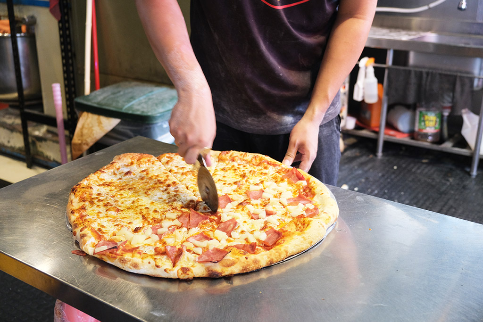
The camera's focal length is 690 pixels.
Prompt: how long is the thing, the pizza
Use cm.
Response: 59

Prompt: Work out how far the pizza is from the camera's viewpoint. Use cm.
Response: 147

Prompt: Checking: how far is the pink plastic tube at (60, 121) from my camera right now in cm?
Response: 248

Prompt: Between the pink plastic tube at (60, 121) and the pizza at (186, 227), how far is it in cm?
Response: 118

